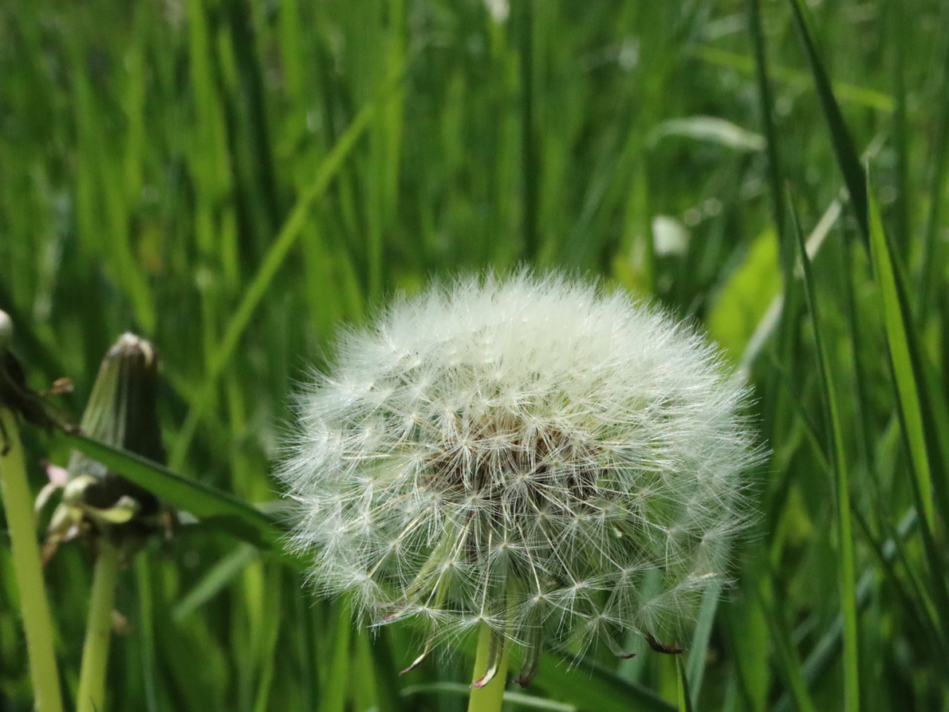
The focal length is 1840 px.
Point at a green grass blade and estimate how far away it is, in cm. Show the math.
Location: (269, 271)
Endpoints: (172, 461), (397, 77)
Size in pixels = sqrt((397 - 172)**2 + (461 - 77)**2) = 445 px
Real size ~ 6.9 cm
Depth = focal length * real size / size in pixels = 1840 * 6.9 / 445 = 28.5 cm
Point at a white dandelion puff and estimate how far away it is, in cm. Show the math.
Location: (521, 466)
Endpoints: (285, 462), (750, 470)
Size in pixels = sqrt((750 - 285)**2 + (470 - 462)**2) = 465 px
Real size ~ 4.8 cm
Depth = focal length * real size / size in pixels = 1840 * 4.8 / 465 = 19.0 cm
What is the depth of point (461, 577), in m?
0.179
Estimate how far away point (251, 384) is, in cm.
32.9
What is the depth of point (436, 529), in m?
0.185
